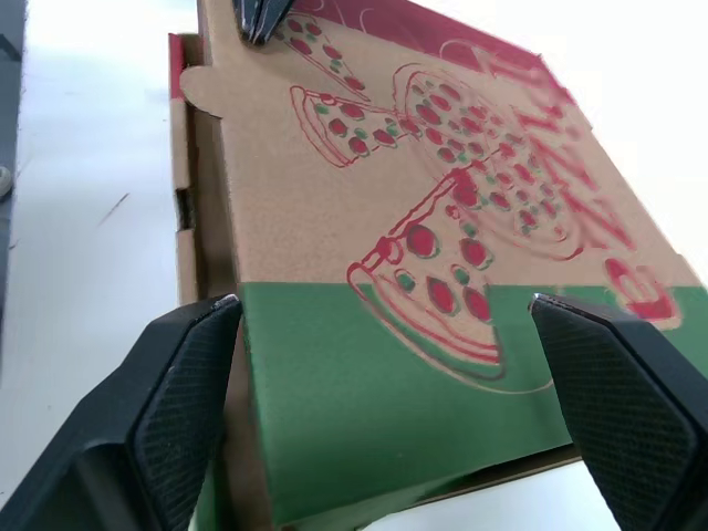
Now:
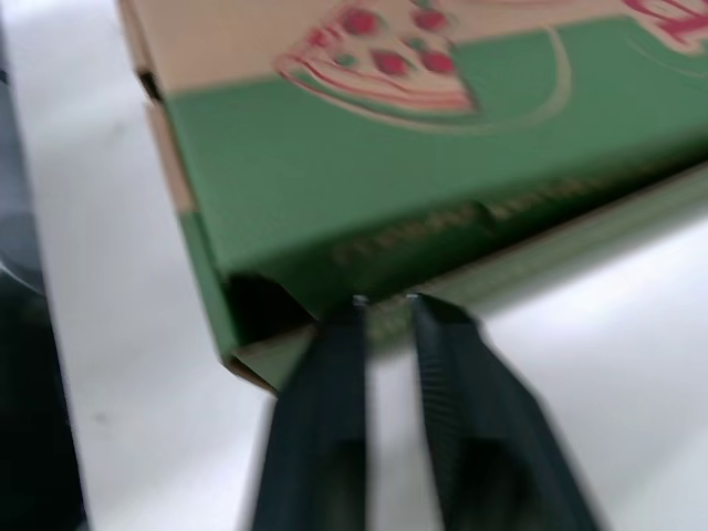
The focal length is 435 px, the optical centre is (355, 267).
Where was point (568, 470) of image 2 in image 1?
on the gripper
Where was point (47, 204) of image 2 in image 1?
[29, 257]
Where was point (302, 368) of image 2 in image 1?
on the gripper
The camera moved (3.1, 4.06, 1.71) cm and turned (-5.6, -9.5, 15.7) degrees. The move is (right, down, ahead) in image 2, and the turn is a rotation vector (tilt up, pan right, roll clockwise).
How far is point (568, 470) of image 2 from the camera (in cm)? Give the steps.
Match in image 1: it moves with the camera, so can't triangulate
Depth ≈ 6.1 cm
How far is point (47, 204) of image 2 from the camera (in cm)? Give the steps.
Match in image 1: (29, 257)
Lens distortion: small
Corrected for the turn = (29, 257) rotated by (5.6, 9.5, -15.7) degrees = (133, 289)
Shift in x = 133 - 47 = 86 px
Pixels from centre = 133 - 355 = -222 px
Depth = (focal length · move right - pixels from centre · move ahead) / shift = (435 · 3.1 - (-222) · 1.71) / 86 = (1348.5 - (-379.62)) / 86 = 1728.12 / 86 = 20.1 cm
